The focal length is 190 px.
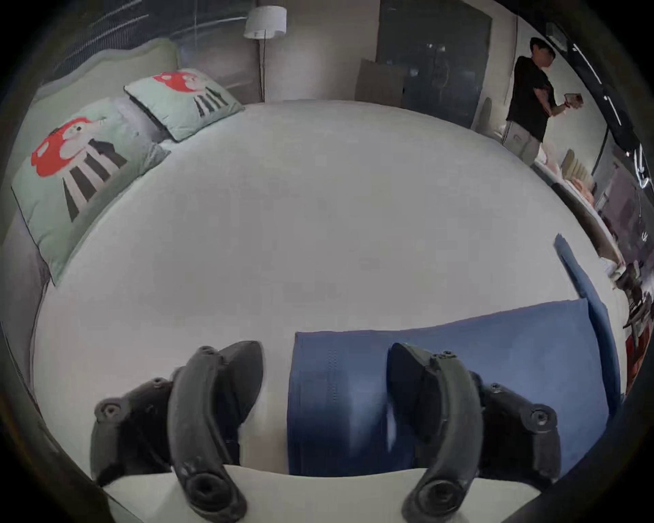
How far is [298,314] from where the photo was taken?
0.117 m

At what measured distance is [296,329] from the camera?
111 mm

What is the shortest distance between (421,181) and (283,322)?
236 millimetres

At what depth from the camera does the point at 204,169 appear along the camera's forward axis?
25.0 centimetres

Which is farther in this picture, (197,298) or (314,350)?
(197,298)

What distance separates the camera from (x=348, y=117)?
0.456 m

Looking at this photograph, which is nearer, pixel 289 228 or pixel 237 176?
pixel 289 228

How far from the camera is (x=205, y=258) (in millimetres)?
142

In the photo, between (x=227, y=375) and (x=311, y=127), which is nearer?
(x=227, y=375)

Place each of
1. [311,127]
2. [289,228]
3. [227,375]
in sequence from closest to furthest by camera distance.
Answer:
[227,375] < [289,228] < [311,127]

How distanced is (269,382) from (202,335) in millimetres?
53

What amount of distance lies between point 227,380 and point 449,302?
149mm

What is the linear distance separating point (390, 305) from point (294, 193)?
14.7cm

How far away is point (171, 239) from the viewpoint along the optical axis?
15.6 cm

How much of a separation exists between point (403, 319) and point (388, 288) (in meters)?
0.024

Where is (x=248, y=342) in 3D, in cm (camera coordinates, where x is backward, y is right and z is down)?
(-11.3, -5.2, 5.4)

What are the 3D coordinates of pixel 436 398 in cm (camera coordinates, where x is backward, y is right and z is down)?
(-6.7, 5.2, 6.5)

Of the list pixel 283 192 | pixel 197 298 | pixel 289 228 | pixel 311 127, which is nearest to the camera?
pixel 197 298

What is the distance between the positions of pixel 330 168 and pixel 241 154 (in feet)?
0.553

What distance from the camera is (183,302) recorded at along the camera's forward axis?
117 millimetres

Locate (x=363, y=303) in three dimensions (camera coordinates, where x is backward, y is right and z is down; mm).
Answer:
(-122, 23, 27)

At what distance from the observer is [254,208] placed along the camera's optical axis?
0.181 meters

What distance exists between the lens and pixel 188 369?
0.071 meters
